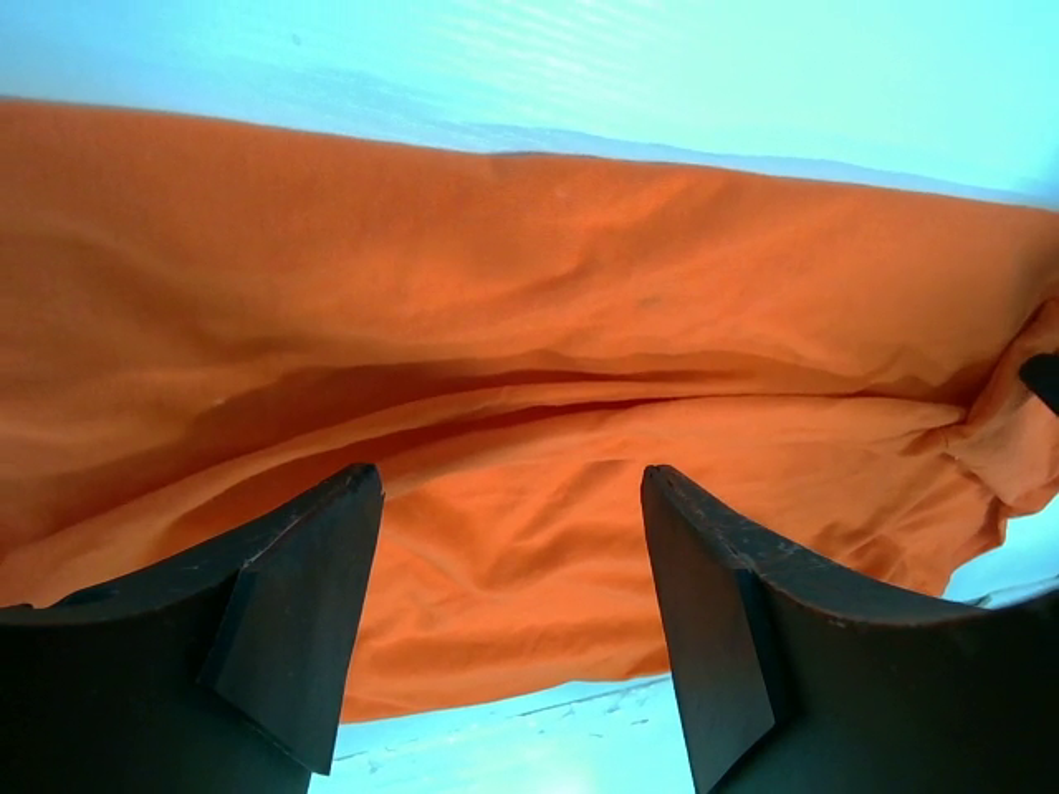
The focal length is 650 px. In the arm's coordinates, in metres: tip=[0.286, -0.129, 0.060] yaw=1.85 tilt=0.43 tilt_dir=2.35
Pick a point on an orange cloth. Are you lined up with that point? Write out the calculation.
Orange cloth: at (252, 310)
Where the gripper would land: (449, 362)
Offset right in the picture ≈ -0.046 m
Offset up in the picture ≈ 0.028 m
Picture right, in the arm's axes = (cos(yaw), sin(yaw)) = (cos(1.85), sin(1.85)) = (-0.276, 0.961)
Picture up, in the arm's axes = (-sin(yaw), cos(yaw)) = (-0.961, -0.276)
Move = offset right * picture right + offset up * picture up = -0.046 * (-0.276, 0.961) + 0.028 * (-0.961, -0.276) = (-0.014, -0.052) m
Target = tip + move = (0.286, -0.129) + (-0.014, -0.052) = (0.272, -0.181) m
Length of the move = sqrt((-0.014)^2 + (-0.052)^2) = 0.054 m
Lined up (within 0.02 m)? 0.054 >= 0.02, so no
